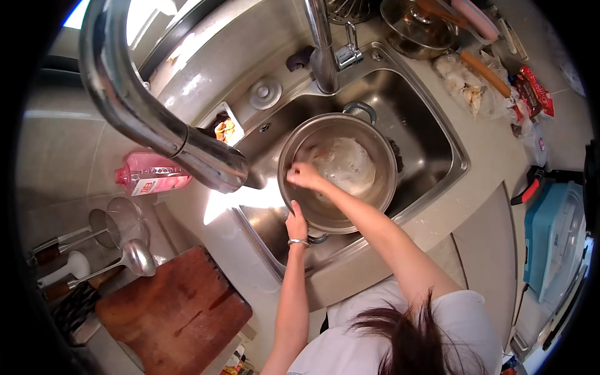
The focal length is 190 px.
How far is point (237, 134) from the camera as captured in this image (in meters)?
0.41

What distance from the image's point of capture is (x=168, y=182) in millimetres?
398

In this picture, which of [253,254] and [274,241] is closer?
[253,254]

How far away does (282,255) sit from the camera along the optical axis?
516 mm

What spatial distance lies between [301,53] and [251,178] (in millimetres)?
420

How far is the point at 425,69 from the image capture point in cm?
34.4

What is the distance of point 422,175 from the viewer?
532 millimetres

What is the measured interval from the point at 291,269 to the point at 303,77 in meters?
0.46

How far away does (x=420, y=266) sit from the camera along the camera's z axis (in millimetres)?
230

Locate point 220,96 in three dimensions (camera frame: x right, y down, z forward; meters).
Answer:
(-0.212, -0.224, 0.391)

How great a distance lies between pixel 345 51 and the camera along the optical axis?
312 mm

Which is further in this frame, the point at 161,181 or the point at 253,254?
the point at 253,254

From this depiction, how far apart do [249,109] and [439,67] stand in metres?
0.49

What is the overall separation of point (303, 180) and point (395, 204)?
0.29 meters

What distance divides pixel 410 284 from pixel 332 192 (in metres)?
0.25

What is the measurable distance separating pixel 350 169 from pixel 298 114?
23.6 centimetres

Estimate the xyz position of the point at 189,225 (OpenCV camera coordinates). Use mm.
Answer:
(-368, 115, 510)

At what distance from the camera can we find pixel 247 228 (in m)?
0.49

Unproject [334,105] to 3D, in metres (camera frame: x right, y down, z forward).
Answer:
(0.076, -0.238, 0.509)

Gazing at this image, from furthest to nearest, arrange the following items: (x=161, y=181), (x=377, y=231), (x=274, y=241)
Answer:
(x=274, y=241) > (x=161, y=181) > (x=377, y=231)

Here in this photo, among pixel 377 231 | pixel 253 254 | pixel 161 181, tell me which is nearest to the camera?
pixel 377 231

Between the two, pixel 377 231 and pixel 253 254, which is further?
pixel 253 254

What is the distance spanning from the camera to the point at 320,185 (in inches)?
17.30
